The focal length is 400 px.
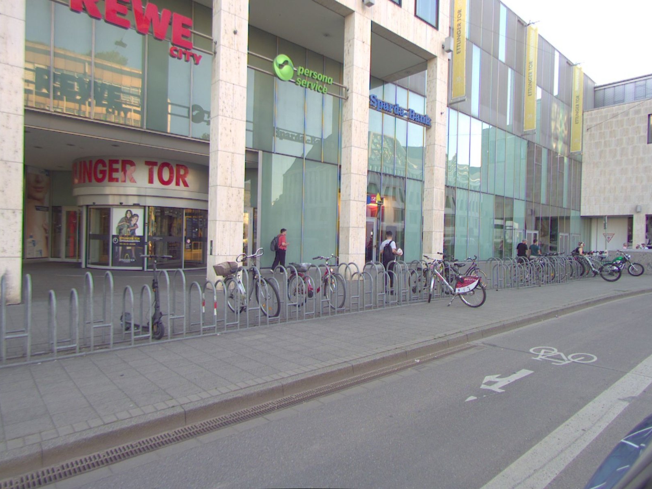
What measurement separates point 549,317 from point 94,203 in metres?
15.1

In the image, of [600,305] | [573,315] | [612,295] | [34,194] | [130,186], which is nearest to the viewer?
[573,315]

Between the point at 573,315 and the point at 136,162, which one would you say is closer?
the point at 573,315

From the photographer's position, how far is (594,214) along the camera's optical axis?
41.7 meters

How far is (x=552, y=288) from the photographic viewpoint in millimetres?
12853

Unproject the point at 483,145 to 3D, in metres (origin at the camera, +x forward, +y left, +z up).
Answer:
(26.76, -10.23, 6.21)

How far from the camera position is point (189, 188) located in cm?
1563

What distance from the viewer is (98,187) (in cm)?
1465

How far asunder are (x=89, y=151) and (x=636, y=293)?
1861 centimetres

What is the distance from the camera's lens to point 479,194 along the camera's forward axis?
2658 cm

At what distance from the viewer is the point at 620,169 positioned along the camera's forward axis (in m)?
38.0

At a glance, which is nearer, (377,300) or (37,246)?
(377,300)

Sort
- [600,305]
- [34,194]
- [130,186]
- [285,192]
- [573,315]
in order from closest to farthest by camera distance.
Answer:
[573,315]
[600,305]
[130,186]
[285,192]
[34,194]

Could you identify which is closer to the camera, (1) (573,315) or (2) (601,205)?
(1) (573,315)

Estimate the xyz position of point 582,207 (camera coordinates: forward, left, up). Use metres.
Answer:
(40.15, -24.72, 3.49)

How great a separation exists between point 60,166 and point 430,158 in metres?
16.4

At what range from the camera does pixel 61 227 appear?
18481 millimetres

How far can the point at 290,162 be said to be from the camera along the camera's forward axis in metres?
16.4

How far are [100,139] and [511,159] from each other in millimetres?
26773

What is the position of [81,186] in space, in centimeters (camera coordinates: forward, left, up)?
(1505, 936, 213)

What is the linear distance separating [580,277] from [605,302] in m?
7.33

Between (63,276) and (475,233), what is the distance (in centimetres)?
2277

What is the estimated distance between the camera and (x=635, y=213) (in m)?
39.4
